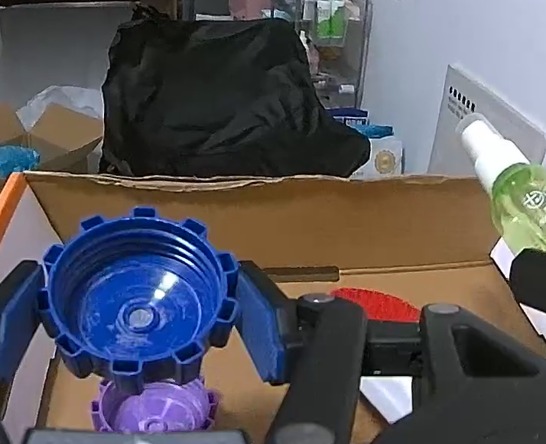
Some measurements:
the purple cap @ (154,408) depth (from camera) (centimeters) = 23
the blue ridged cap @ (139,305) vs the cardboard box @ (296,213) nearer = blue ridged cap
camera-nearest of pixel (168,77) and pixel (243,409) = pixel (243,409)
sensor-to-pixel (208,80) distance (centimeters) = 132
distance between the cardboard box @ (296,213) and the blue ridged cap @ (139,305) (centimeters) = 19
